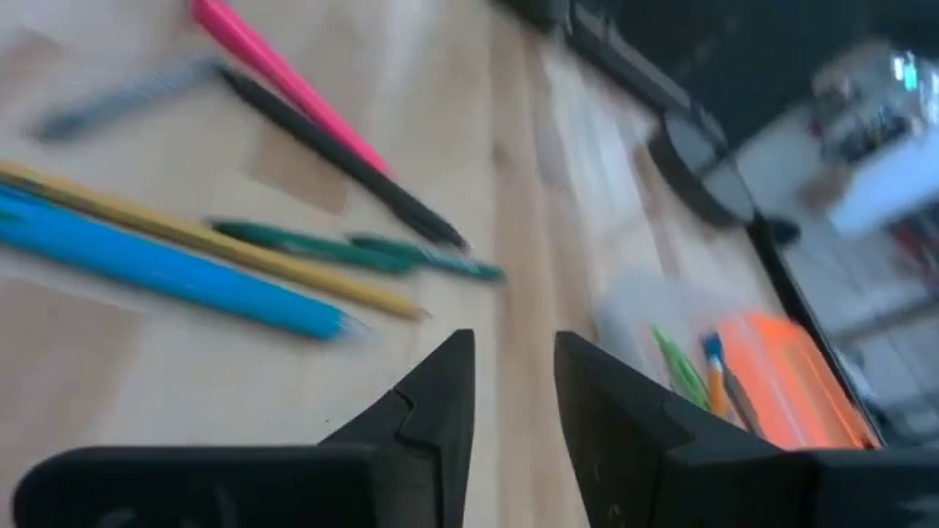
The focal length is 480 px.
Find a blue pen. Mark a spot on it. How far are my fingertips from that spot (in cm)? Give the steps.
Where the fingertips would meet: pixel (517, 349), depth ≈ 10.9 cm
Blue pen: pixel (44, 229), depth ≈ 13.9 cm
Ahead = object depth - fingertip depth = 13.9 - 10.9 = 3.0 cm
Right of the fingertips ≈ -13.5 cm
Down from the fingertips ≈ -3.0 cm
Straight-line distance = √(ahead² + right² + down²) = √(3.0² + (-13.5)² + (-3.0)²) = 14.2 cm
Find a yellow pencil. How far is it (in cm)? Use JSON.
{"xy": [56, 189], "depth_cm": 14.9}
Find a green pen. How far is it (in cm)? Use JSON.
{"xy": [458, 264], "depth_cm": 24.4}
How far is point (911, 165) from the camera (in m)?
4.071
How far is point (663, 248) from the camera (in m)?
0.422
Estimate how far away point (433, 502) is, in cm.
5.6
